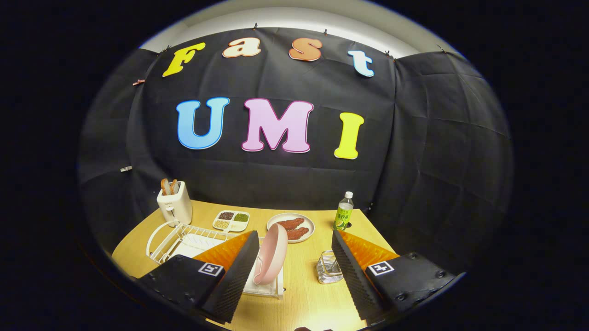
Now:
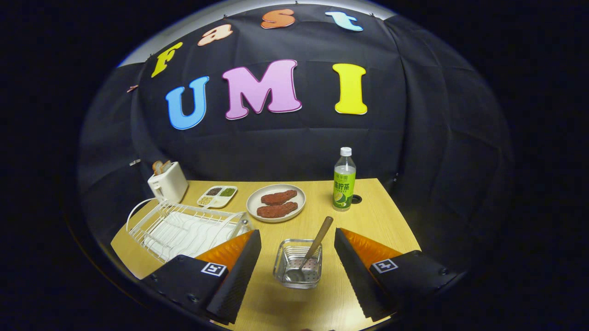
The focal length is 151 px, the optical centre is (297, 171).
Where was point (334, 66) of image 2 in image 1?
[341, 114]
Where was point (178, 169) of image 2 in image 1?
[185, 190]
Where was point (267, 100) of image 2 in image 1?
[282, 139]
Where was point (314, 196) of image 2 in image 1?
[318, 223]
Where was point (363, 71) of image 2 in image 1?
[362, 120]
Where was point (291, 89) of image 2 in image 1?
[304, 133]
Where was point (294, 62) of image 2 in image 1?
[311, 106]
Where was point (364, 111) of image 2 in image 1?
[355, 156]
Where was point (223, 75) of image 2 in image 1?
[246, 103]
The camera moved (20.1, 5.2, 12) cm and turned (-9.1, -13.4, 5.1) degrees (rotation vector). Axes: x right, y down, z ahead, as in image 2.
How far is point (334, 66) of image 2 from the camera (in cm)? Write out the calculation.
Same point in image 1: (341, 114)
Lens distortion: too large to triangulate
Estimated depth ≈ 50.5 cm
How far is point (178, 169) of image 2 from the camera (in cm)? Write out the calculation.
Same point in image 1: (185, 190)
Lens distortion: too large to triangulate
Estimated depth ≈ 55.2 cm
